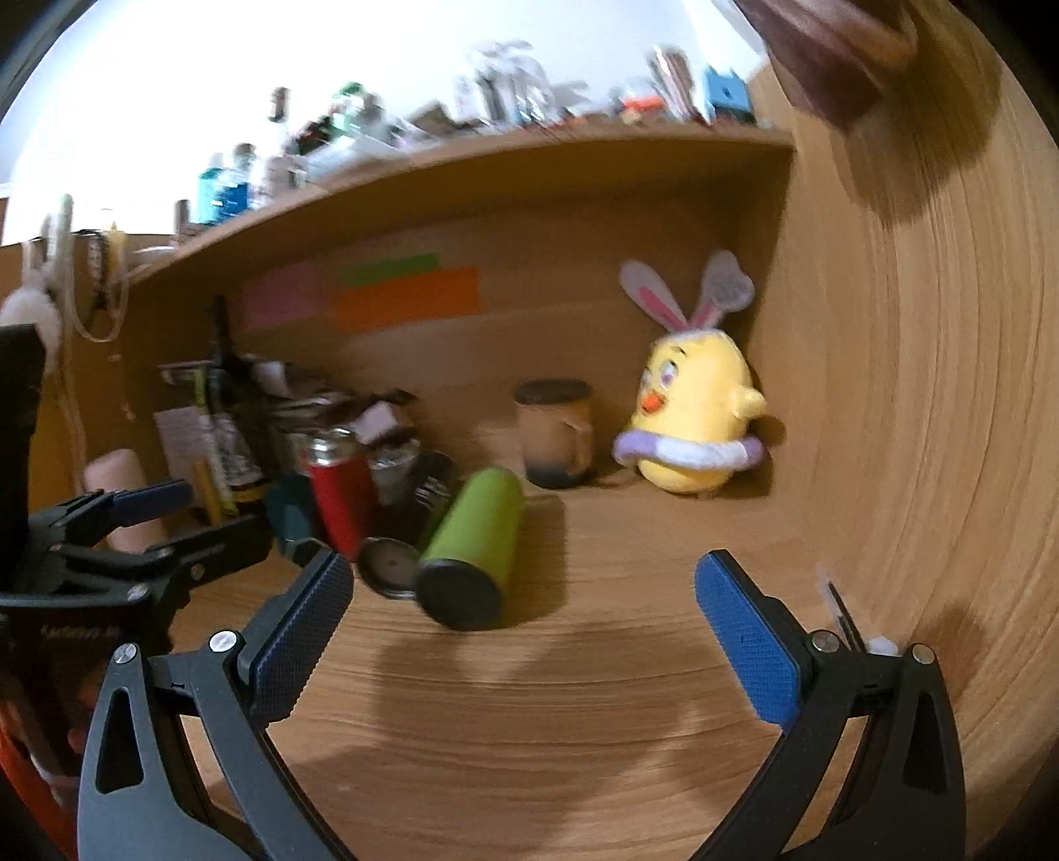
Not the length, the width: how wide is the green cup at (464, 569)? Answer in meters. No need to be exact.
About 0.06 meters

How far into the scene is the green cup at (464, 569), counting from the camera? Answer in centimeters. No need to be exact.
About 26 centimeters

